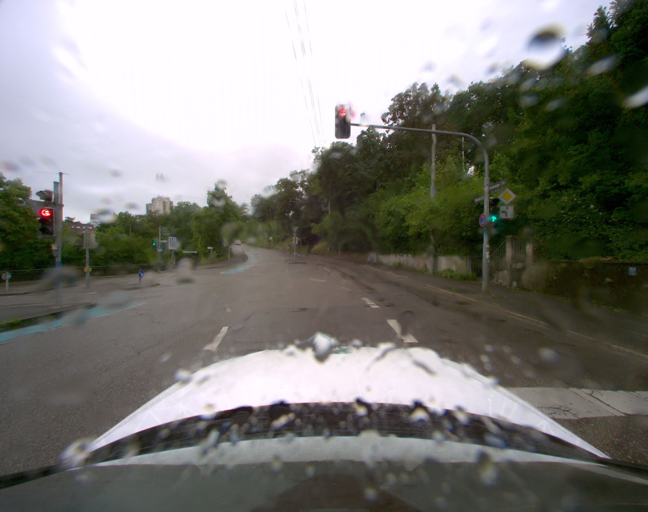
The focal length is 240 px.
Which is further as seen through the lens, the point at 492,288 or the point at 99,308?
the point at 492,288

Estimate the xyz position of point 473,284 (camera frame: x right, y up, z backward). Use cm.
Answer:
(615, -127, -1028)

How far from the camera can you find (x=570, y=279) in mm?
7126

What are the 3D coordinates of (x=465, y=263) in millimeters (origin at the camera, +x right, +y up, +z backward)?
(6953, -449, -12288)

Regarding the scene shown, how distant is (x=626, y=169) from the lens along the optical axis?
22.1 ft

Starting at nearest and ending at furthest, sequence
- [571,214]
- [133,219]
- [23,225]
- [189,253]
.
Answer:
[571,214] < [23,225] < [189,253] < [133,219]

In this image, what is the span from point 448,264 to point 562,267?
647cm

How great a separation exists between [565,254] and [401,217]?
11.2m

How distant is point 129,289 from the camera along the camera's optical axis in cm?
1247

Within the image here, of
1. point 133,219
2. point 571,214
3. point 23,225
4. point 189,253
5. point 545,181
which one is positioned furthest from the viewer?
point 133,219

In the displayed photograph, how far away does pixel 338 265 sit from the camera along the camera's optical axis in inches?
988

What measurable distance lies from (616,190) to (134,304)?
48.5ft

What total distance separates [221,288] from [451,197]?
1248 centimetres

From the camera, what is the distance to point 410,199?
1895 centimetres

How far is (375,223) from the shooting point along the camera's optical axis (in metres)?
20.9

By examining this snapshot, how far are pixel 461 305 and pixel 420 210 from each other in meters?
9.75

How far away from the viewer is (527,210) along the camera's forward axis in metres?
8.49

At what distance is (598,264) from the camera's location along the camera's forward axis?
6404 mm

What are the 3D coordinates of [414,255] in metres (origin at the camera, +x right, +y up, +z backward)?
(6.53, -0.09, -18.45)

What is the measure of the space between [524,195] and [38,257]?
35047 mm

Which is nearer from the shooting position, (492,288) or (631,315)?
(631,315)

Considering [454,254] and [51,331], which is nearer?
[51,331]

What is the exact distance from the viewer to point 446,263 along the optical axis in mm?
14124
